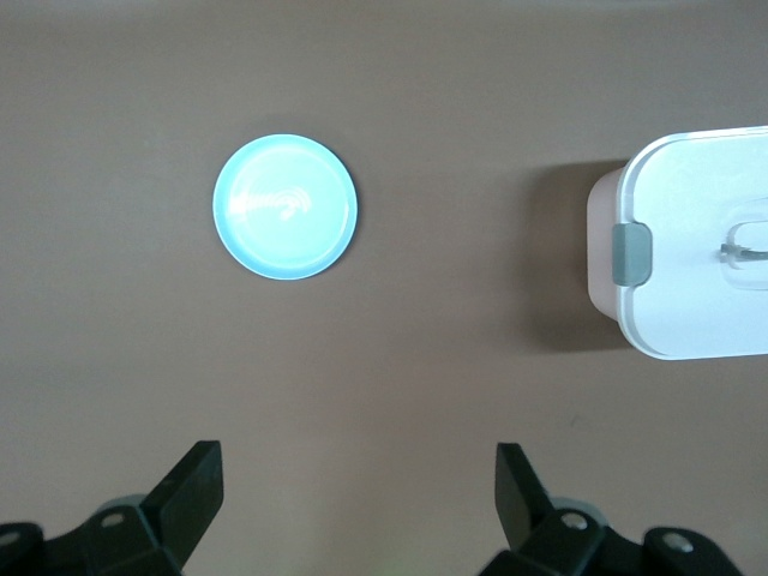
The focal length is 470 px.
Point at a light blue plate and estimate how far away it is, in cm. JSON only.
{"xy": [283, 195], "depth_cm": 60.6}
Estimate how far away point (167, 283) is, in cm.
62.7
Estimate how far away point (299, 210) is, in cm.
61.0
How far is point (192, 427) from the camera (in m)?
0.658
